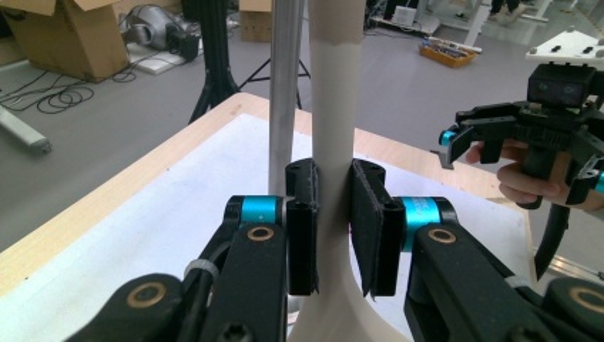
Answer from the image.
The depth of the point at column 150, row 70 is 80 in.
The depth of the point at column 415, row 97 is 84 in.
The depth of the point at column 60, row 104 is 66 in.
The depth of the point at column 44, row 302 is 12 in.
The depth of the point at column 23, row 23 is 69 in.
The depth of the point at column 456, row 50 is 107 in.
